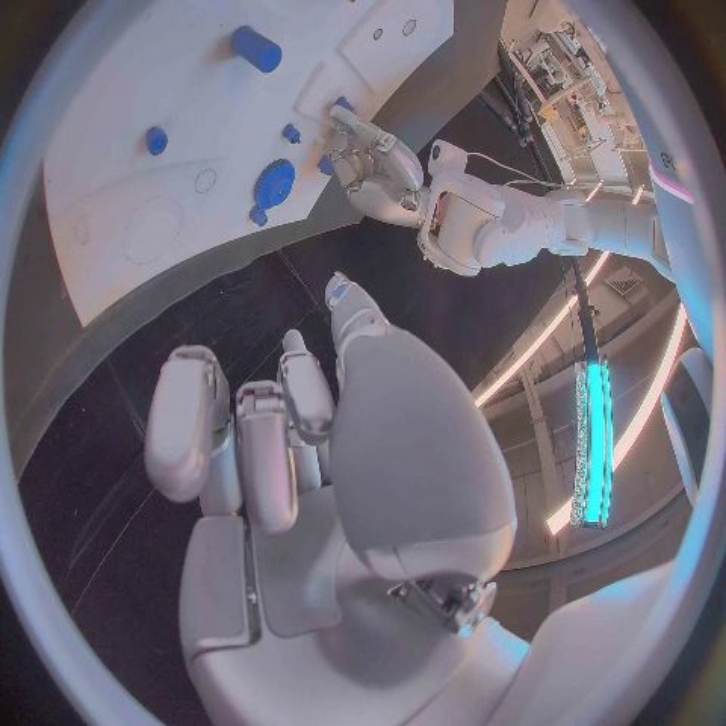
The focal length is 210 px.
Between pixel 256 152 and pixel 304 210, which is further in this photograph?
pixel 304 210

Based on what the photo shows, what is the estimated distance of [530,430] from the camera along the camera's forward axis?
2.005 metres

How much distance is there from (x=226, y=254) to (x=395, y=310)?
906 millimetres

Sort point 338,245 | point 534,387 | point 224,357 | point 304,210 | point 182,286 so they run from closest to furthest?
point 182,286
point 304,210
point 224,357
point 338,245
point 534,387

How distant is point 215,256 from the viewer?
0.788 ft

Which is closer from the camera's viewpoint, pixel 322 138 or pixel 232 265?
pixel 322 138

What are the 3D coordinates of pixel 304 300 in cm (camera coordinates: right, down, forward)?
(-26.8, -26.2, 102.7)

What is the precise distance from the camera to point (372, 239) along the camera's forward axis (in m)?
0.916

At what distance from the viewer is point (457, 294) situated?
1.017 meters

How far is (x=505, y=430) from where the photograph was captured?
2.158m

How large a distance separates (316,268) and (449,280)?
2.293ft

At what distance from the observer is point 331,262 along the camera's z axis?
0.979 meters

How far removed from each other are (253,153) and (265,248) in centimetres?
20.1

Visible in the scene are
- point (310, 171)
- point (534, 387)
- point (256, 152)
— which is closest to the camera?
point (256, 152)

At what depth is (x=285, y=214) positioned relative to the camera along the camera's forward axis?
0.314 metres

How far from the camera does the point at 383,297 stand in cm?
104.0

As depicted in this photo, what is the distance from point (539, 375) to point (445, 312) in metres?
2.743

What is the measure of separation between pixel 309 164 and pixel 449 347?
108.7 centimetres

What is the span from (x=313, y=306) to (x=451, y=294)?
74.1 centimetres

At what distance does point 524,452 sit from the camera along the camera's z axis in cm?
202.1

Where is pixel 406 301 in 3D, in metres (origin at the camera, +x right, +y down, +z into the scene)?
(0.261, -0.259, 1.045)

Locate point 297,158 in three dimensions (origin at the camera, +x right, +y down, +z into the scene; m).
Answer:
(-0.081, -0.224, 0.220)

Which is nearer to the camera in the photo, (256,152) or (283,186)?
(256,152)
